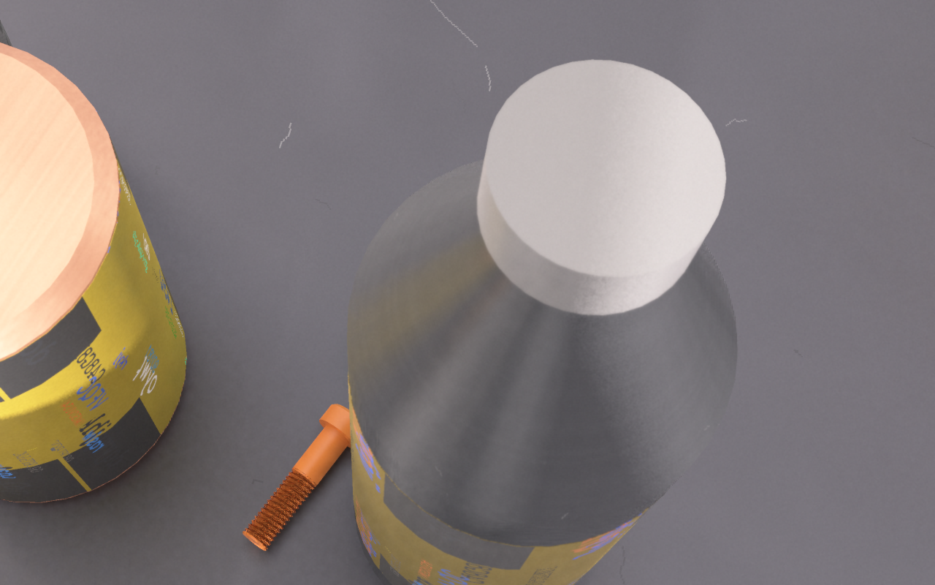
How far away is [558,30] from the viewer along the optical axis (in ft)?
1.30

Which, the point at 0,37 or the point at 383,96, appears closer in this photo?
the point at 0,37

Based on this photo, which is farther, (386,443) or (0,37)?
(0,37)

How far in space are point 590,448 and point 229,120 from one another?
219 millimetres

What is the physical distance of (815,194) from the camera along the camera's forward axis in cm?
38.2

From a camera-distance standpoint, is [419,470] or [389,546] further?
[389,546]

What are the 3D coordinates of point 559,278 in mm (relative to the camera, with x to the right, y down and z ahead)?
(11, -2, 156)

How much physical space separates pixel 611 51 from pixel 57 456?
0.20m

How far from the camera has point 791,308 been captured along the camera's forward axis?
36.8 cm

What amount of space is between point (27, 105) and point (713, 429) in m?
0.15

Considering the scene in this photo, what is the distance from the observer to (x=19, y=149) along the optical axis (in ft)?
0.81

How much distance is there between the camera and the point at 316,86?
1.256 ft

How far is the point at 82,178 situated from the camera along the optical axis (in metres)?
0.25

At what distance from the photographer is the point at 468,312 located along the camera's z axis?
18.1cm

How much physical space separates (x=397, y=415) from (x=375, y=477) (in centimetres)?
3.9

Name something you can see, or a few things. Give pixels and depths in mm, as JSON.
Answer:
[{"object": "bolt", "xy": [302, 477], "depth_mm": 331}]

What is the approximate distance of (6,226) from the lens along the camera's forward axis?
0.24 metres

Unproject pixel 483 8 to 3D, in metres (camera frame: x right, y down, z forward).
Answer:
(0.005, -0.088, 0.397)
